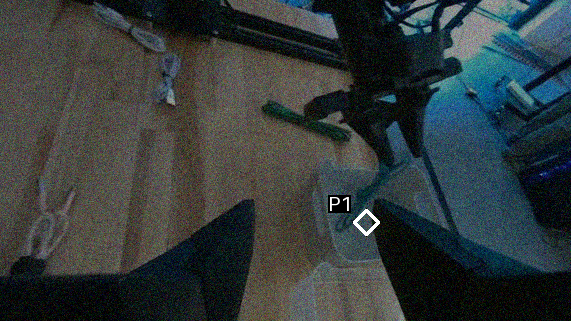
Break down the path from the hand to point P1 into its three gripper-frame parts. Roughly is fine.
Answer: 0.11 m to the right, 0.20 m down and 0.30 m forward, relative to the hand.
